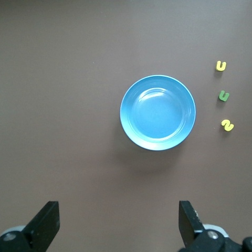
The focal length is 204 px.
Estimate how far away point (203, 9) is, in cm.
52.5
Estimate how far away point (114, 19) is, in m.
0.532
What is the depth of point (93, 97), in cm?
55.5
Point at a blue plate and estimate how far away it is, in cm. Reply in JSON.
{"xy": [158, 112], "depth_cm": 54.9}
